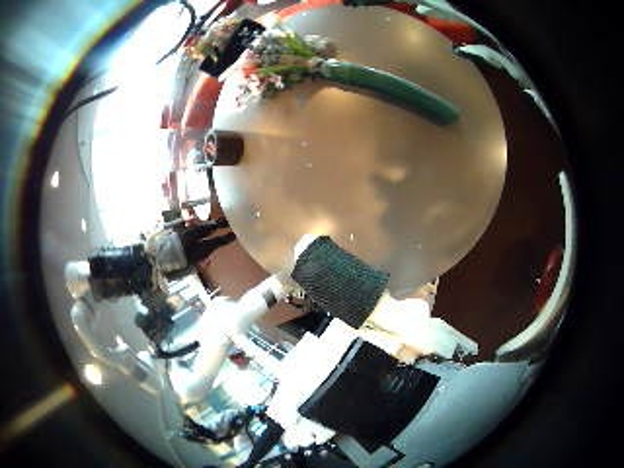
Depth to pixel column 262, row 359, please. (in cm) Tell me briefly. About 272.2 cm.
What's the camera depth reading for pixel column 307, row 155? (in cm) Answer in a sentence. That's 30.2 cm.
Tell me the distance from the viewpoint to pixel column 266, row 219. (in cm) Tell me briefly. About 45.1 cm from the camera.
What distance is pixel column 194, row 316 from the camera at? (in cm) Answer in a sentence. It's about 388.4 cm away.
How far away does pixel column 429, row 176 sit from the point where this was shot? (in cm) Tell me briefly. Estimated at 18.6 cm.
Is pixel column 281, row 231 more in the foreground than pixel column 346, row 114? No.
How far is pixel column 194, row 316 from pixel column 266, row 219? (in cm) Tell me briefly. roughly 605.4 cm
